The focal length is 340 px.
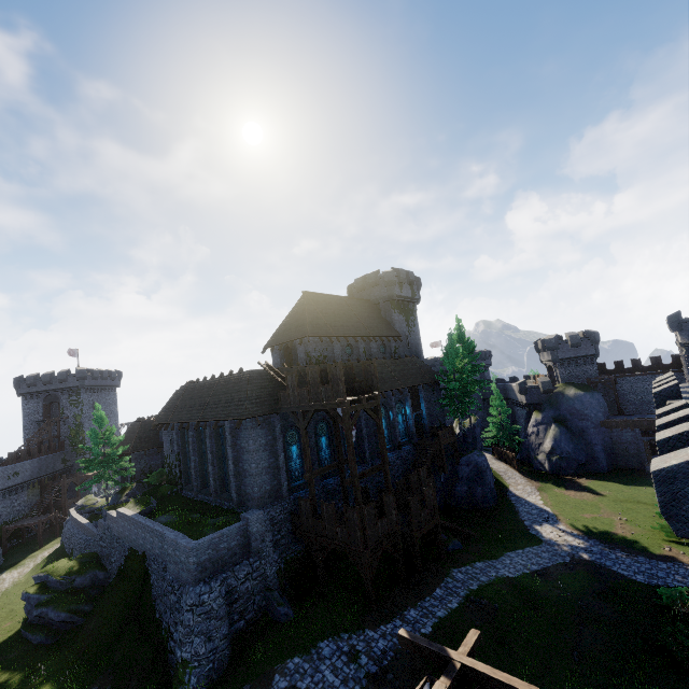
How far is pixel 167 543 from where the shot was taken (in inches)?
788

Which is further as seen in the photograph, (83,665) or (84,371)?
(84,371)

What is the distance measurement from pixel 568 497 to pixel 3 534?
2588 inches

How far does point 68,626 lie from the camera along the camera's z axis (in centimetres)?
2473

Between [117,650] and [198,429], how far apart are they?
13201 millimetres

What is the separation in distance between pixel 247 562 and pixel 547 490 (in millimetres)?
34325

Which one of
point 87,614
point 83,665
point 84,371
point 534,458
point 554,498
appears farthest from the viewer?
point 84,371

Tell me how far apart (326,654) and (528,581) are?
46.6ft

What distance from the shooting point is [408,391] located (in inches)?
1430

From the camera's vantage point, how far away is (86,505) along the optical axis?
4066 cm

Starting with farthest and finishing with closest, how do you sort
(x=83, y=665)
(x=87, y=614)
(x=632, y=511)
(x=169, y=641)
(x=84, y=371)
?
(x=84, y=371) > (x=632, y=511) > (x=87, y=614) > (x=83, y=665) > (x=169, y=641)

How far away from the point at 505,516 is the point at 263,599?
25428 mm

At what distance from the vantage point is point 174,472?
3059 cm

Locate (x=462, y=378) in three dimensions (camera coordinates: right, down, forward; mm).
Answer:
(12928, 3719, 37781)

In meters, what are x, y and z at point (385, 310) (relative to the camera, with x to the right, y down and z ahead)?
(5.30, -4.34, 44.06)

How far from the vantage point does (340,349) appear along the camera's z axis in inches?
1364

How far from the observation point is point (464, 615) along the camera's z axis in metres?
18.3

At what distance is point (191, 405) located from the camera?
28.9 m

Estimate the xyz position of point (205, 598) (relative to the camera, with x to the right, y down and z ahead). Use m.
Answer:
(-6.98, 12.69, 17.25)

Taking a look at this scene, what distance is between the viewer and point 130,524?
24.7 meters

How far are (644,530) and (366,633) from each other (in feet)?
85.8

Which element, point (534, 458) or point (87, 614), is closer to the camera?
point (87, 614)

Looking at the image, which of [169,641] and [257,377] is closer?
[169,641]
